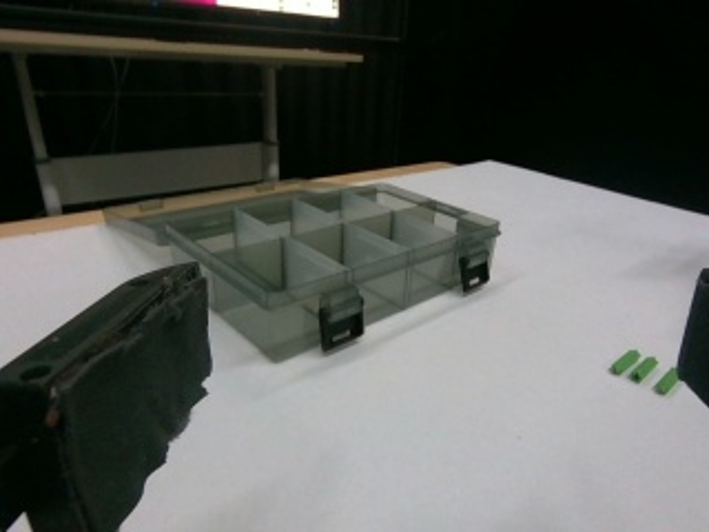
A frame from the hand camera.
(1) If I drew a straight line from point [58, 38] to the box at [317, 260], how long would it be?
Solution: 116 centimetres.
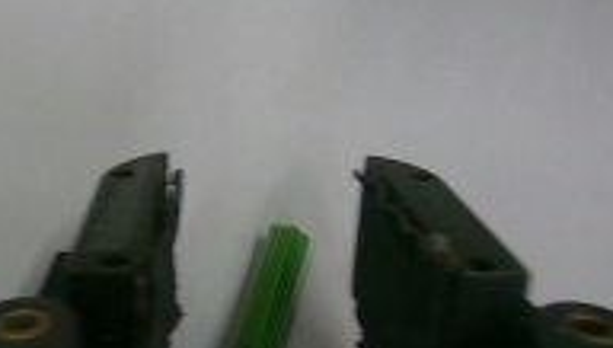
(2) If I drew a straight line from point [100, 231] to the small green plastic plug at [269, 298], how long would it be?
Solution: 4 centimetres.
